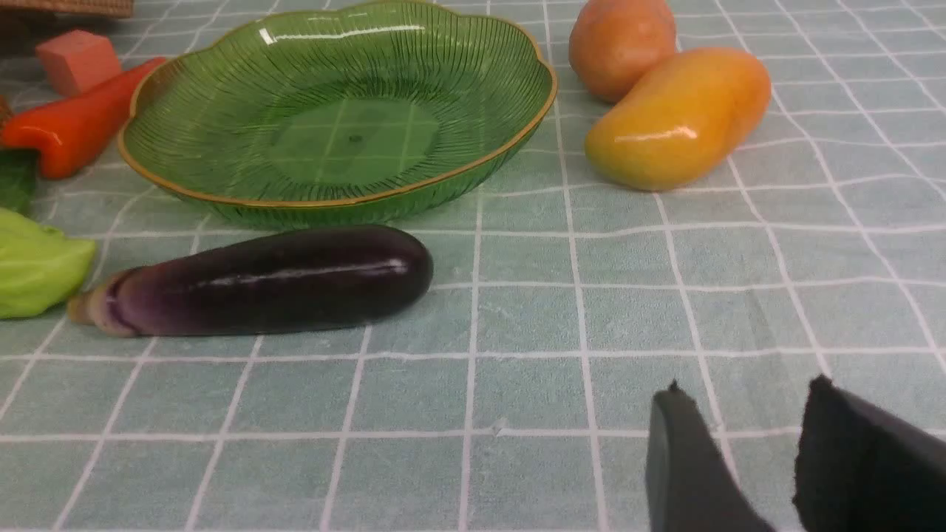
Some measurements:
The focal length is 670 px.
Q: Any idea how wide the mango near column 691, row 109 is? Roughly is fine. Answer in a sentence.
A: A grasp on the mango near column 691, row 109 requires a jaw opening of about 6 cm.
Q: Estimate the eggplant near column 329, row 278's real width, not how big it looks in the image. Roughly is fine. Answer in a sentence.
A: A gripper closing on the eggplant near column 329, row 278 needs an opening of about 4 cm.
Q: how long is the thing, the eggplant near column 329, row 278
Roughly is fine. Answer in a sentence.
A: At its longest, the eggplant near column 329, row 278 measures roughly 17 cm.
Q: Which has the lower depth value, the mango near column 691, row 109 or the eggplant near column 329, row 278? Answer in a sentence.
A: In the comparison between the mango near column 691, row 109 and the eggplant near column 329, row 278, the closer to the camera is the eggplant.
